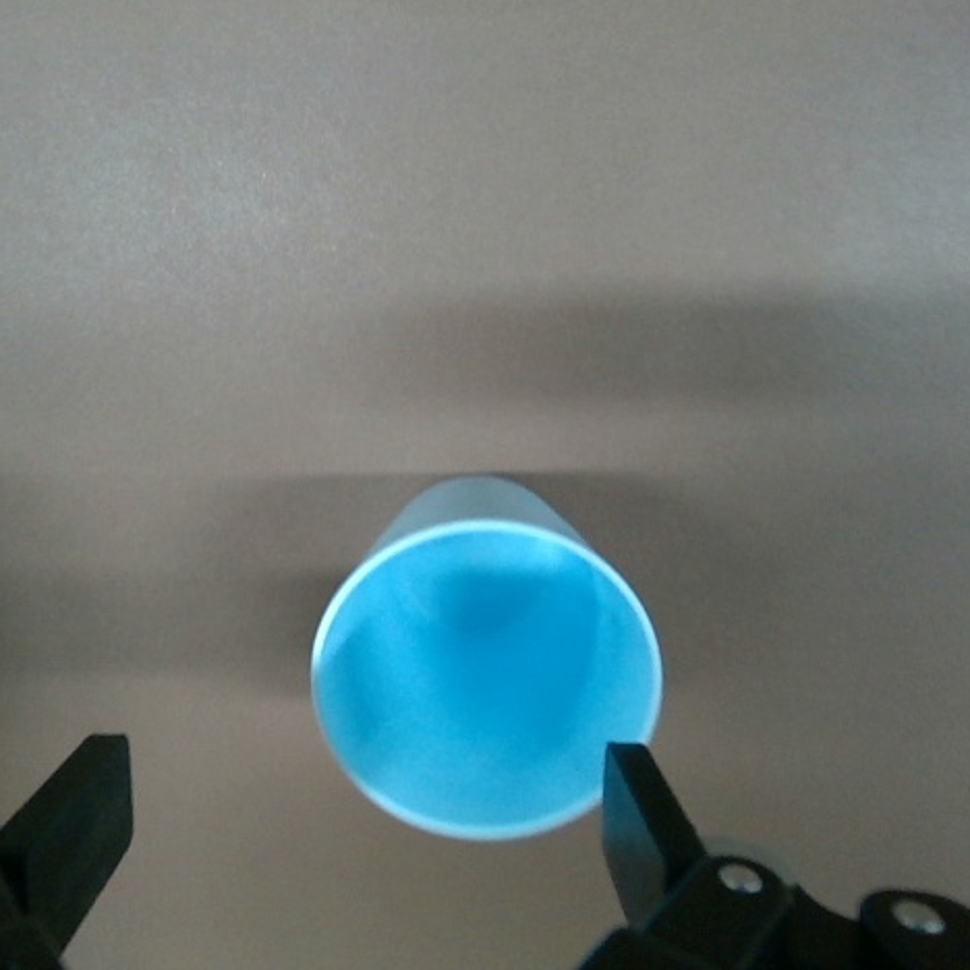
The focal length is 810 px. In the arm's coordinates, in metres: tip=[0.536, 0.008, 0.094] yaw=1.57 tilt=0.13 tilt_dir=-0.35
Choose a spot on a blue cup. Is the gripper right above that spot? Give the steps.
Blue cup: pixel (483, 653)
Going straight down, the gripper lands at: (395, 640)
Offset right in the picture: about 0.026 m
Offset up in the picture: about -0.013 m
Picture right, in the arm's axes = (cos(yaw), sin(yaw)) = (cos(1.57), sin(1.57)) = (0.001, 1.000)
Picture up, in the arm's axes = (-sin(yaw), cos(yaw)) = (-1.000, 0.001)
Move = offset right * picture right + offset up * picture up = 0.026 * (0.001, 1.000) + (-0.013) * (-1.000, 0.001) = (0.013, 0.026) m
Target = tip + move = (0.536, 0.008) + (0.013, 0.026) = (0.549, 0.034) m
Distance to move = sqrt(0.013^2 + 0.026^2) = 0.029 m
Lined up (within 0.02 m)? 0.029 >= 0.02, so no
